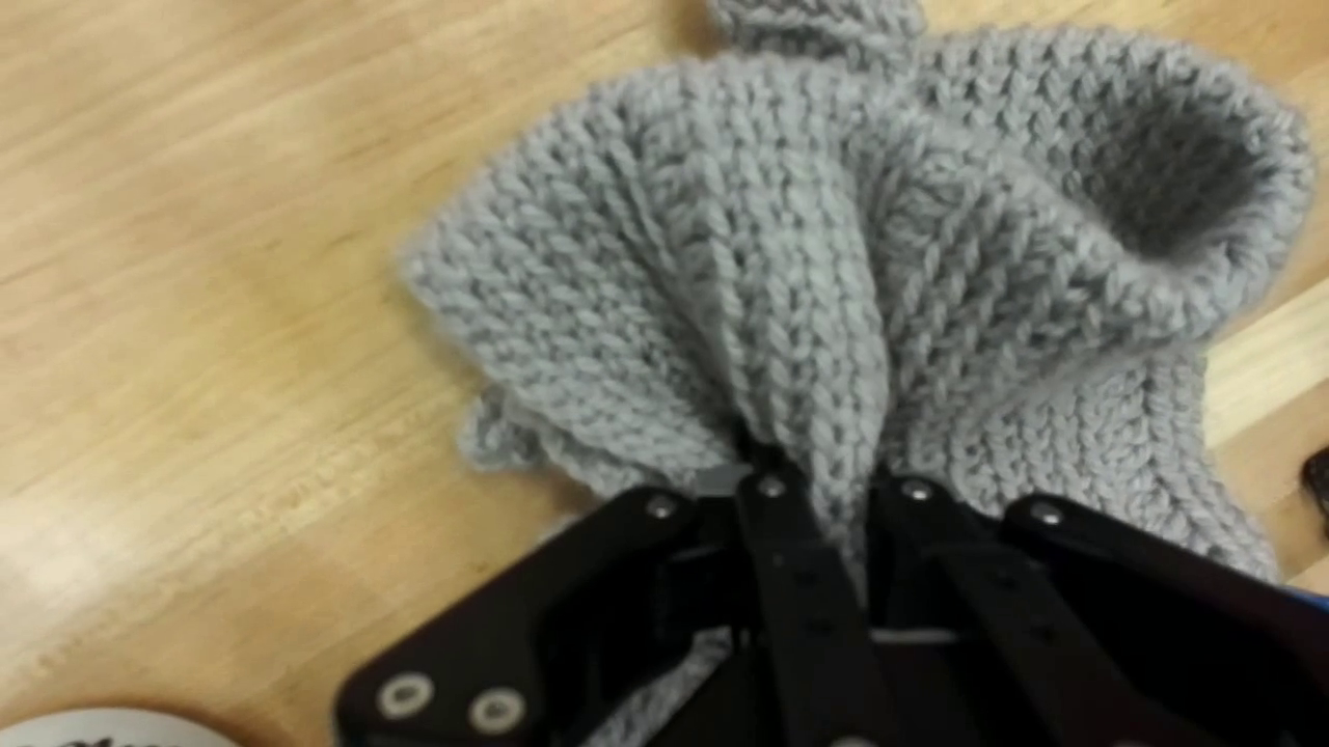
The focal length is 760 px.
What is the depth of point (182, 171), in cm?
13.8
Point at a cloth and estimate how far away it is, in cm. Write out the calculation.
Location: (768, 229)
Opposite edges: (408, 250), (1224, 323)
Size in the image = √((1224 − 408)² + (323 − 250)²) = 819 px
True size ≈ 14.7 cm
Depth = focal length × true size / size in the image = 760 × 14.7 / 819 = 13.6 cm
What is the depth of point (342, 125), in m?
0.14
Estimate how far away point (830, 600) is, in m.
0.09
